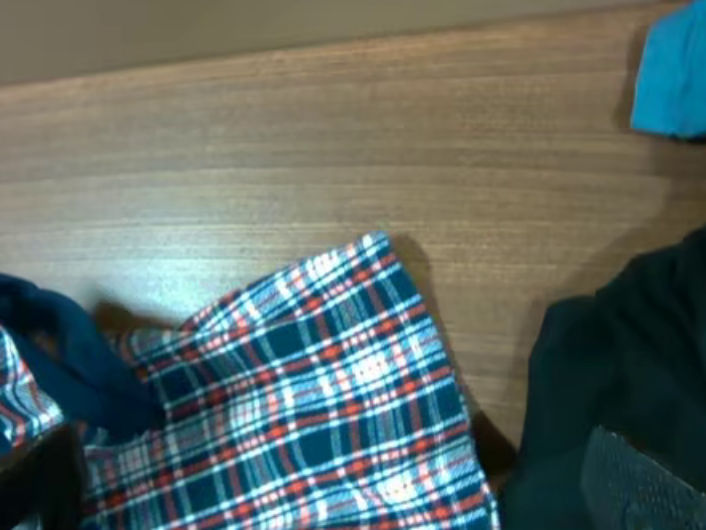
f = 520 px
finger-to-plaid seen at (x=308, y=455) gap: 0.23 metres
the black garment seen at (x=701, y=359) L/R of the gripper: right
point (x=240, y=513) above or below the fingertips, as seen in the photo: below
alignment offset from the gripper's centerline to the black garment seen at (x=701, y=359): right 0.15 metres / down 0.05 metres
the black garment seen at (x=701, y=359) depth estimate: 0.21 metres
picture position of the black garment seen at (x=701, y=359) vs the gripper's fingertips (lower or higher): higher
